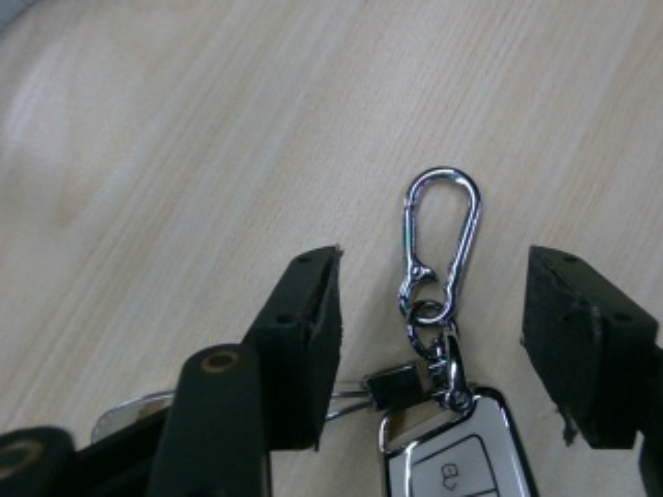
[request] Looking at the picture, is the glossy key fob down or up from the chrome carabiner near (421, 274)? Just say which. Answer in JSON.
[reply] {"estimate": "down"}
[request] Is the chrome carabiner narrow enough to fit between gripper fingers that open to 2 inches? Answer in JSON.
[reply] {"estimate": true}
